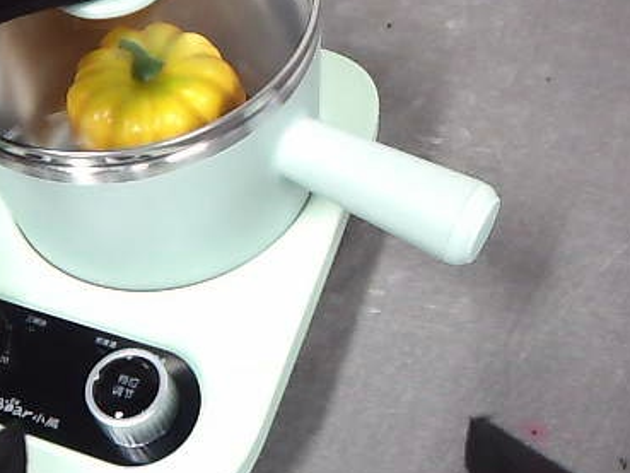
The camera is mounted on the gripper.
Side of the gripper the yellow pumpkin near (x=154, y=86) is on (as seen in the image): left
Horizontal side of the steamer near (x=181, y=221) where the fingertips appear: right
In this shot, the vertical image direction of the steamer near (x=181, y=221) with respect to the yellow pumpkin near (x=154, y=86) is down.
